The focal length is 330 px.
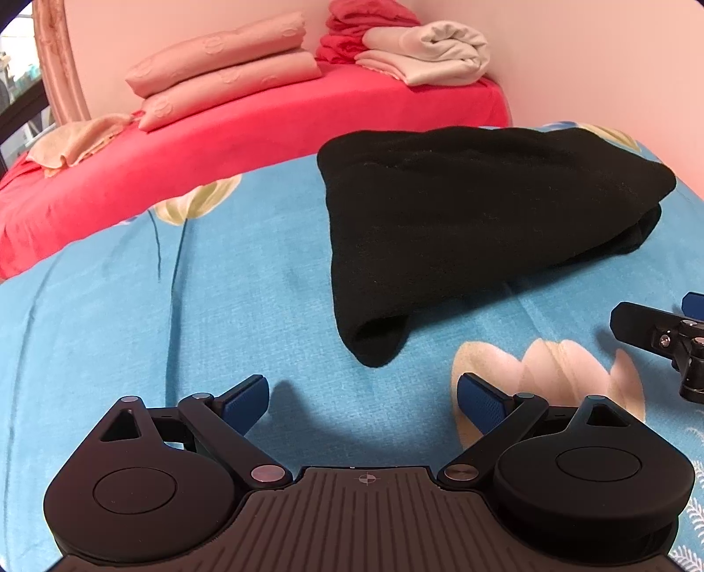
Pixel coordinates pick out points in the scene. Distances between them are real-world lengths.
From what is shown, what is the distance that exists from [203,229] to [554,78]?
0.819 meters

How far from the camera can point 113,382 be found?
173 mm

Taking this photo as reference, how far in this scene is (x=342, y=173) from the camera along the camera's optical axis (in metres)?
0.206

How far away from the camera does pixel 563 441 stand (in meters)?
0.062

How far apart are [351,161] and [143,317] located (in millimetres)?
192

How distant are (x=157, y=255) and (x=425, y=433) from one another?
261 millimetres

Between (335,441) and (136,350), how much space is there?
0.510 feet

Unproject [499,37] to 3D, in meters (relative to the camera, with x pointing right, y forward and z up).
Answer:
(0.390, 0.667, 0.754)

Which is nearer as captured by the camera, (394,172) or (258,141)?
(394,172)

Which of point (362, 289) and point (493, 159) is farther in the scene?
point (493, 159)

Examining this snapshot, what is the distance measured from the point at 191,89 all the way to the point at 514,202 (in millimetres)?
818

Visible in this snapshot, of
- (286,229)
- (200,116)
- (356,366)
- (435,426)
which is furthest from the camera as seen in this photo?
(200,116)

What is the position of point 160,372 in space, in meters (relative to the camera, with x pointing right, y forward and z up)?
(-0.129, 0.176, -0.047)

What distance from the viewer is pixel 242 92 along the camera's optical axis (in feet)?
2.208

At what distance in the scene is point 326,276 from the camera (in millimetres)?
216

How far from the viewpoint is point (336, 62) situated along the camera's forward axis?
3.040 feet

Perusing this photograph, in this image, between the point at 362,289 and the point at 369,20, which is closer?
the point at 362,289

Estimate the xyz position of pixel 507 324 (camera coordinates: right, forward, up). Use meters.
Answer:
(0.083, 0.178, -0.015)

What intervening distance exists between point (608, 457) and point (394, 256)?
0.128 meters

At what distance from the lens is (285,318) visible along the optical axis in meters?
0.196

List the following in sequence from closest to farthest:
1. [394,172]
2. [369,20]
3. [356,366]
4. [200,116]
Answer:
1. [356,366]
2. [394,172]
3. [200,116]
4. [369,20]

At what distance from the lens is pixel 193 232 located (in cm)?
26.6

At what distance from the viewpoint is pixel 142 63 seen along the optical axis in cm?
52.8
